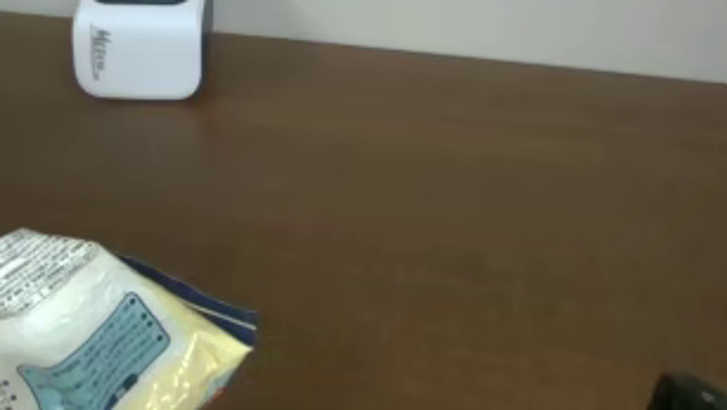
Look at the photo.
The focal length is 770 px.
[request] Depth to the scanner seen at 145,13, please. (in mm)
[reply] Its depth is about 504mm.
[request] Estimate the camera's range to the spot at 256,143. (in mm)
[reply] Roughly 494mm.
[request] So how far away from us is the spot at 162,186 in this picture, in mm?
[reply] Somewhere near 445mm.
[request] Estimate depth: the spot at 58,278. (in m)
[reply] 0.308m, roughly.
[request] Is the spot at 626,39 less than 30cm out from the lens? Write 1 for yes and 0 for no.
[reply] 0
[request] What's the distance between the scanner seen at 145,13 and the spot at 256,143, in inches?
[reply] Close to 4.8in.
